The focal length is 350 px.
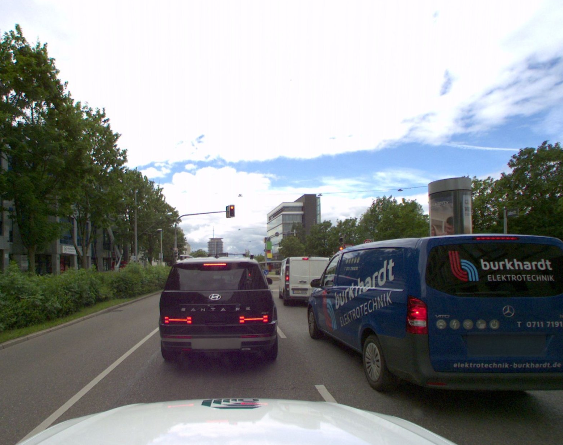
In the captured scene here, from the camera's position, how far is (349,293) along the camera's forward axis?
5.30m

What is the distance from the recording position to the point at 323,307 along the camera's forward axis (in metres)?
6.57

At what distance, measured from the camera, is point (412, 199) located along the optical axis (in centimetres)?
5010

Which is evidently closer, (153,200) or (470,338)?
(470,338)

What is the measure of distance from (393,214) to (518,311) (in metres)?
47.0

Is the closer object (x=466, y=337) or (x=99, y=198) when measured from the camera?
(x=466, y=337)

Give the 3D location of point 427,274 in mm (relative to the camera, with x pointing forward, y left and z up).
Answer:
(3729, -1410, -532)

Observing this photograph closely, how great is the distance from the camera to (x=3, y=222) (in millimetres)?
21604

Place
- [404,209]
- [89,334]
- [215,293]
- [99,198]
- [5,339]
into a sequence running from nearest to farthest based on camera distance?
[215,293] → [5,339] → [89,334] → [99,198] → [404,209]

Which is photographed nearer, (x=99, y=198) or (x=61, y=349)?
(x=61, y=349)

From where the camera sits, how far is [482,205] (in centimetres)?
3619

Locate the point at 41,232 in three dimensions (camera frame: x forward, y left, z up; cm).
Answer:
(1773, 1332, -45)

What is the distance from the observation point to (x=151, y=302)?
15739 mm

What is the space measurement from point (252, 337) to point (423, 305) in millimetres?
2299

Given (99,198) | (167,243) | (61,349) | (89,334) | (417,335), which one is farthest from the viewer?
(167,243)

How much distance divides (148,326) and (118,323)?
1406 millimetres

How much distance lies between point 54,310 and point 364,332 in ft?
29.7

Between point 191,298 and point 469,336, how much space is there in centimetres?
330

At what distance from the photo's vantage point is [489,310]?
3662mm

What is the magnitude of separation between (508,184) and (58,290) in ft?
137

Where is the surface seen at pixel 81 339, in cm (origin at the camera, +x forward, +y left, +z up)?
(715, 456, -261)

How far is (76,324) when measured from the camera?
9.57 m

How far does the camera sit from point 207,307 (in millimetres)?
4763
